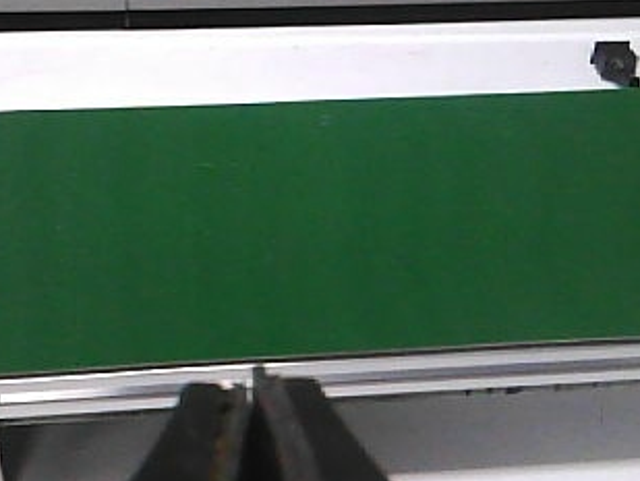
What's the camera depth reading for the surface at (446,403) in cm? 43.2 cm.
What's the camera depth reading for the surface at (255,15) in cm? 63.9 cm.
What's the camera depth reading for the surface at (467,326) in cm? 36.6 cm.
